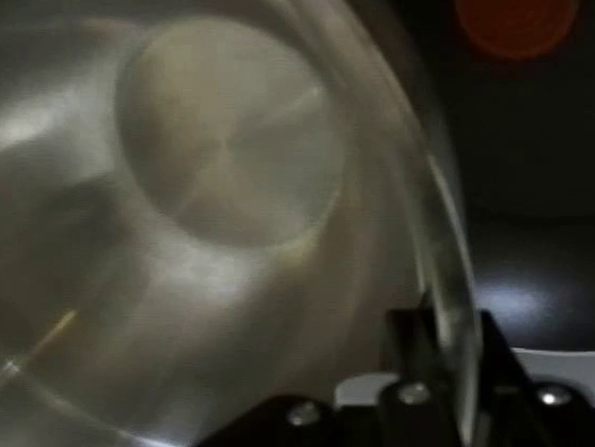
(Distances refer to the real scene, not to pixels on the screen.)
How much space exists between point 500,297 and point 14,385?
0.19 metres

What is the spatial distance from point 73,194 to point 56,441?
7.8cm

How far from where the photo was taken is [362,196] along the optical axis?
0.22m

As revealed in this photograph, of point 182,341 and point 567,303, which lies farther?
point 567,303

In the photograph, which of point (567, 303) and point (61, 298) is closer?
point (61, 298)

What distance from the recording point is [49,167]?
239mm

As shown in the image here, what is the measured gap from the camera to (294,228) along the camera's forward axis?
0.24 meters

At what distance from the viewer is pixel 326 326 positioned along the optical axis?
0.23 m

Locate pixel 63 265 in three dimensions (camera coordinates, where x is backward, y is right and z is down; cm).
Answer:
(-24.7, -7.4, 1.4)

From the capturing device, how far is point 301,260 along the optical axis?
0.24 meters

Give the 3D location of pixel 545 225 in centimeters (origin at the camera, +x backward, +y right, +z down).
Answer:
(-31.3, 9.8, 0.1)

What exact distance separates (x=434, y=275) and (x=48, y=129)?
13.9cm

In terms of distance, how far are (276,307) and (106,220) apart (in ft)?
0.20

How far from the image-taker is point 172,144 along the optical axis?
23.9 cm

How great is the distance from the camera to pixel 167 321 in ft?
0.81

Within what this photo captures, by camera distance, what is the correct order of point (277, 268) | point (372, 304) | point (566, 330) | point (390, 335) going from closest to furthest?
point (390, 335), point (372, 304), point (277, 268), point (566, 330)

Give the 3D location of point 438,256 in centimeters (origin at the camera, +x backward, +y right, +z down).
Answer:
(-14.3, 2.6, 0.6)

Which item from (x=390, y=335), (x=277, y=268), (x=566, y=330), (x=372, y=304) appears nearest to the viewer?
(x=390, y=335)

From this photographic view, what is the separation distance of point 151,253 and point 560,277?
0.522ft

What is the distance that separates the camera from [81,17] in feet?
0.70

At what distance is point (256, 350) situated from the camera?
0.785 feet

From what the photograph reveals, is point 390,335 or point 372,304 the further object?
point 372,304

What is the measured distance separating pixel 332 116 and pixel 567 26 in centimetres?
11.1
